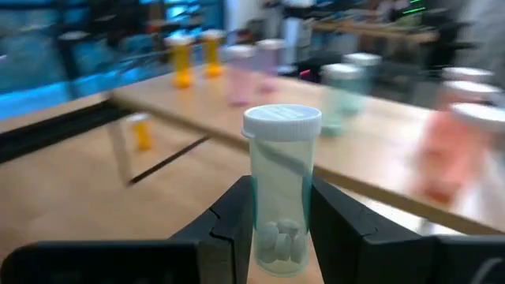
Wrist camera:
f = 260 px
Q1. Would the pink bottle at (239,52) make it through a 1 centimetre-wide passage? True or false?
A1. false

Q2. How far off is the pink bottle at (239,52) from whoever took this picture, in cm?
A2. roughly 26.2 centimetres

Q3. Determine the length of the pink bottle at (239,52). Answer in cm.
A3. roughly 6.5 centimetres

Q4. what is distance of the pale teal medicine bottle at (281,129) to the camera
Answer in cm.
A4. roughly 8.1 centimetres

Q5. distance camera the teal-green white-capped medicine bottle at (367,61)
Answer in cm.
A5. roughly 25.7 centimetres

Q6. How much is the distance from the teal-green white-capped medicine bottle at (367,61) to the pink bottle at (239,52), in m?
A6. roughly 0.130 metres

